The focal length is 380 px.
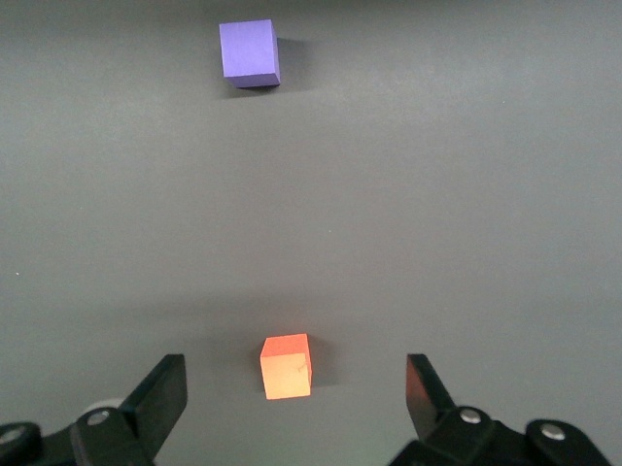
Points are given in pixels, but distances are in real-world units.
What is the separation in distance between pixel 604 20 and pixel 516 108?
5.84 inches

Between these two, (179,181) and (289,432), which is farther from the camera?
(289,432)

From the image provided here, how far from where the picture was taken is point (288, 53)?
1.615 feet

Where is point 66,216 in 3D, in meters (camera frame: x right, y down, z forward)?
(-0.352, -0.025, 0.532)

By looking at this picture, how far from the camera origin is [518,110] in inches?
19.63

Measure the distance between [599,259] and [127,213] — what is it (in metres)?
0.67

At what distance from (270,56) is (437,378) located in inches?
16.37

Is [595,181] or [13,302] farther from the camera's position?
[13,302]

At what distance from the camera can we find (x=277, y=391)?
506 mm

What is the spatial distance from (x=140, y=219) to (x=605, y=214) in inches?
25.68

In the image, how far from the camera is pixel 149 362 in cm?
56.6

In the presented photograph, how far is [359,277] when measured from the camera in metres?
0.54

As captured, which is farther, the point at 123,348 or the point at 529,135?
the point at 123,348

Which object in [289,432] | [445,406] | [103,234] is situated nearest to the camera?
[445,406]

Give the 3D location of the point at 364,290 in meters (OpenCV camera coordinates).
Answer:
(0.074, 0.081, 0.542)

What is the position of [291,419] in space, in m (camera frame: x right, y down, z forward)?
(-0.035, 0.287, 0.578)

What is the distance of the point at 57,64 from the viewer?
0.50 meters

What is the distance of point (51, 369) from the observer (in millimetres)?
570

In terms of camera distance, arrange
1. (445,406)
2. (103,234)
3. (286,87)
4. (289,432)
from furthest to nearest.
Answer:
(289,432) → (103,234) → (286,87) → (445,406)

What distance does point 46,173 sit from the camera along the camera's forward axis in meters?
0.52

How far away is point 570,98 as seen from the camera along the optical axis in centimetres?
49.5

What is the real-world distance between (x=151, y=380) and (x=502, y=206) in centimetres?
51.2

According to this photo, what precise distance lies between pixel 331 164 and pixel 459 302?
27.0 cm
